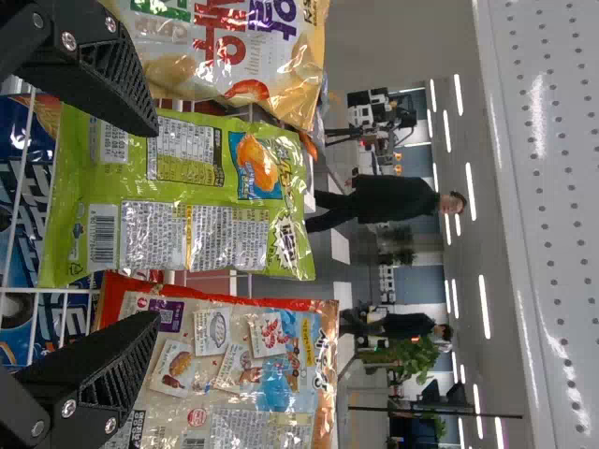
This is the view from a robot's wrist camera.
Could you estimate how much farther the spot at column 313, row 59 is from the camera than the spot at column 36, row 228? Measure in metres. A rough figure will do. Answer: 0.07 m
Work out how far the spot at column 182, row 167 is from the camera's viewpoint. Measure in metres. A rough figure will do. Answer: 0.30 m
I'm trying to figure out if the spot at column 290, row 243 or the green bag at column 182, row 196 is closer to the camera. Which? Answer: the green bag at column 182, row 196
